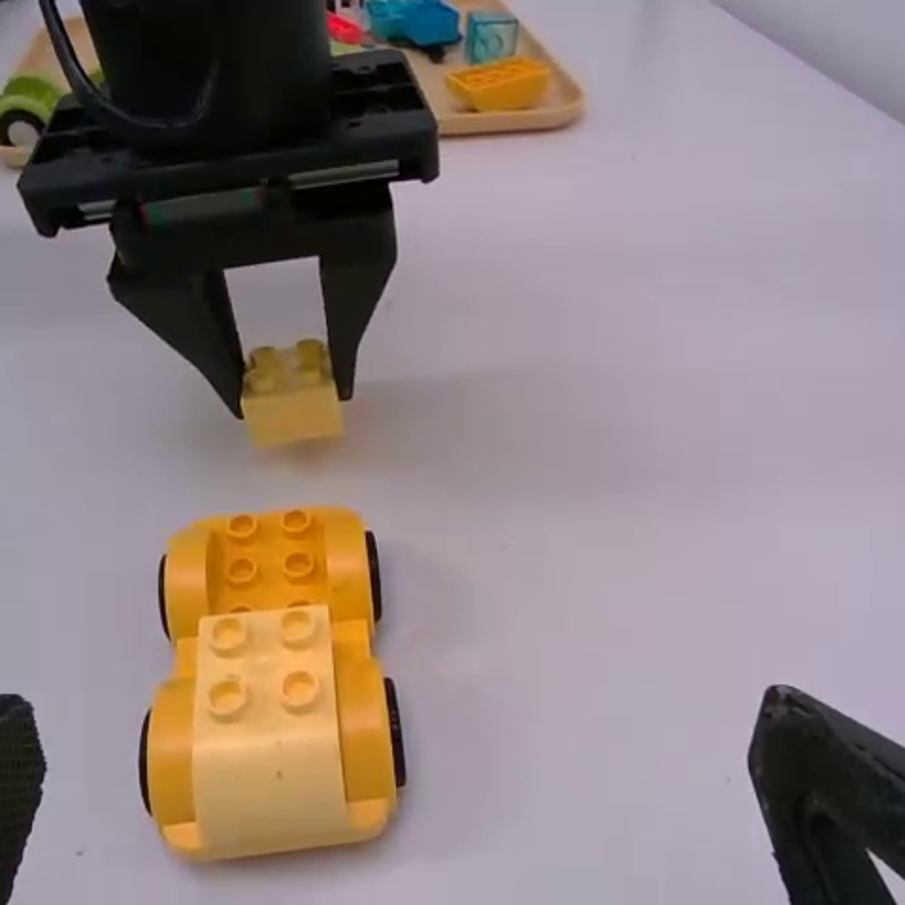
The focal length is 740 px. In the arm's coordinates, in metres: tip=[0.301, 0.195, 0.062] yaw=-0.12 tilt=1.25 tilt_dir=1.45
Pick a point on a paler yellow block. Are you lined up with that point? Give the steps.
Paler yellow block: pixel (272, 764)
Where the gripper would land if lowered vertically: below the picture
Error right in the picture ≈ -0.026 m
Error up in the picture ≈ 0.025 m
Picture right, in the arm's axes = (cos(yaw), sin(yaw)) = (cos(-0.12), sin(-0.12)) = (0.993, -0.120)
Picture up, in the arm's axes = (-sin(yaw), cos(yaw)) = (0.120, 0.993)
Move = error right × picture right + error up × picture up = -0.026 × (0.993, -0.120) + 0.025 × (0.120, 0.993) = (-0.023, 0.028) m
New position = tip + move = (0.301, 0.195) + (-0.023, 0.028) = (0.278, 0.223) m
Length of the move = √((-0.023)² + 0.028²) = 0.036 m
Lined up (within 0.02 m)? 0.036 ≥ 0.02, so no
